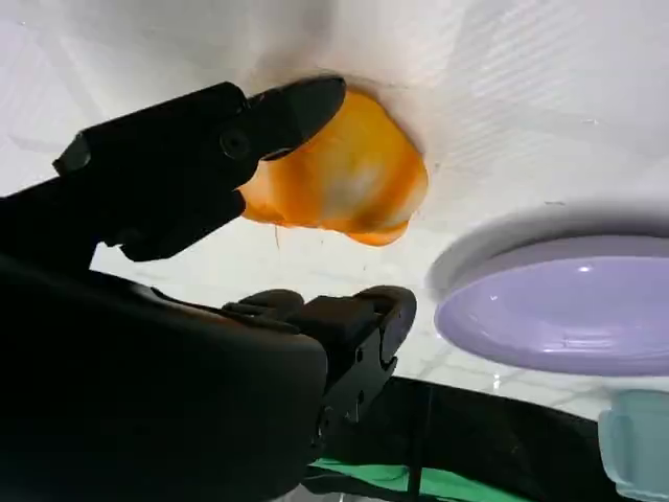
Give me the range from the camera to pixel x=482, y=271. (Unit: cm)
That's 23.5 centimeters.
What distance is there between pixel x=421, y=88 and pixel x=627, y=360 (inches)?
Approximately 11.4 inches.
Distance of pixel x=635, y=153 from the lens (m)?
That's 0.173 meters.
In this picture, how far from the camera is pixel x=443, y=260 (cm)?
Approximately 27.3 centimeters.
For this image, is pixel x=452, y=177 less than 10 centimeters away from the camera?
no
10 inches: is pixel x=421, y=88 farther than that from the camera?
no
